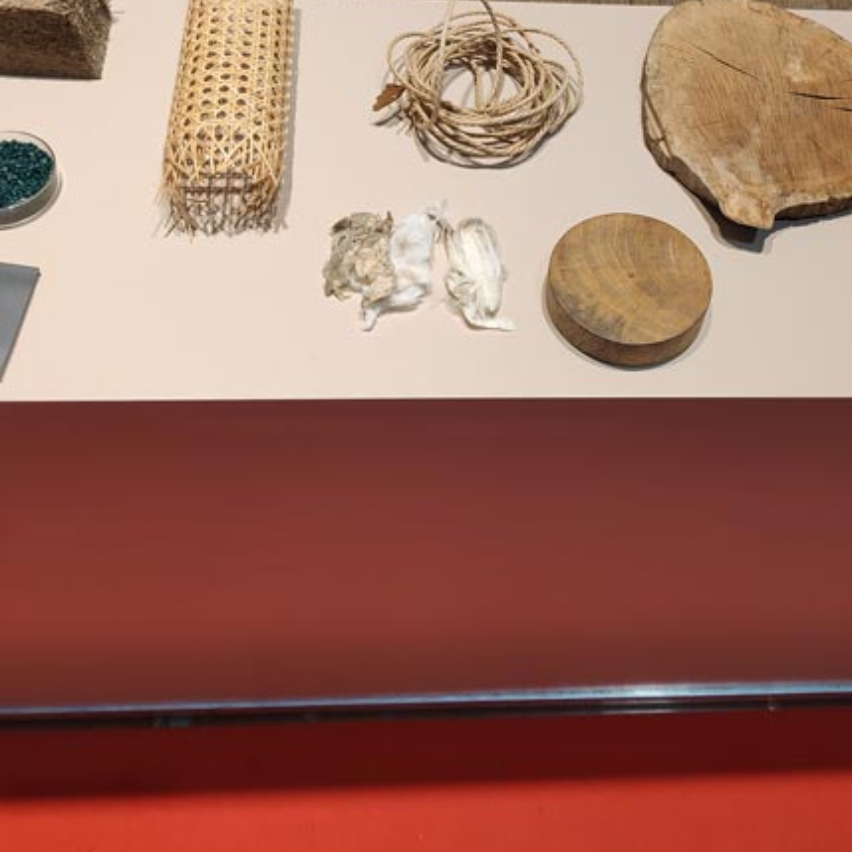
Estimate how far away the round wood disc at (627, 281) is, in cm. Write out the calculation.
Edges: (542, 290), (712, 290)
Actual size ≈ 16.9 cm
Size in pixels = 712 - 542 = 170 px
Focal length ≈ 1110 px
Distance = focal length * actual size / size in pixels = 1110 * 16.9 / 170 = 110.3 cm
